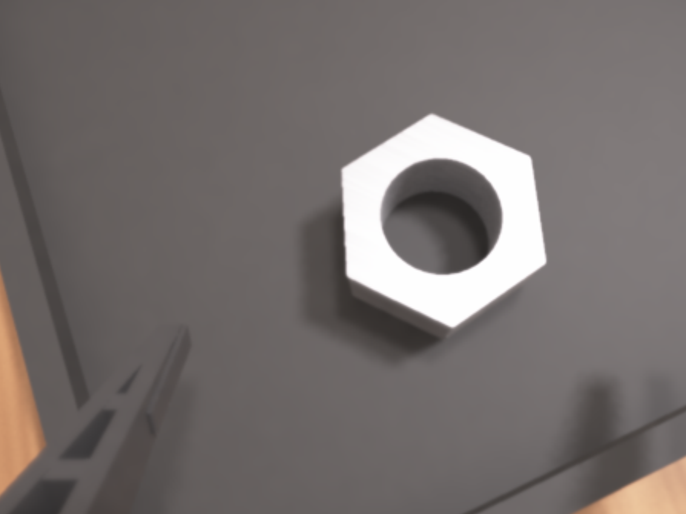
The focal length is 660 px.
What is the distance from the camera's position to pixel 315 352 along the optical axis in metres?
0.14

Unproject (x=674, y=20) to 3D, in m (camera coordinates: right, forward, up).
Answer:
(0.085, 0.160, 0.061)

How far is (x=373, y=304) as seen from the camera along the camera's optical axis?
0.475 ft

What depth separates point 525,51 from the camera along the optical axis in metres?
0.16

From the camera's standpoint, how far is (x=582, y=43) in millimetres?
160

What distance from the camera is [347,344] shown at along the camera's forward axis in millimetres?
145

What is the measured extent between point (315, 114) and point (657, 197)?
0.08 meters

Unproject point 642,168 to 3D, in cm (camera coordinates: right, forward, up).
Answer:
(7.1, 15.1, 2.1)

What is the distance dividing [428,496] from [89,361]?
77mm

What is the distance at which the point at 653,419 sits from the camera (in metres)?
0.14

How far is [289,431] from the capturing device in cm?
14.2

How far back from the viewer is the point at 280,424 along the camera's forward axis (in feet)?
0.47
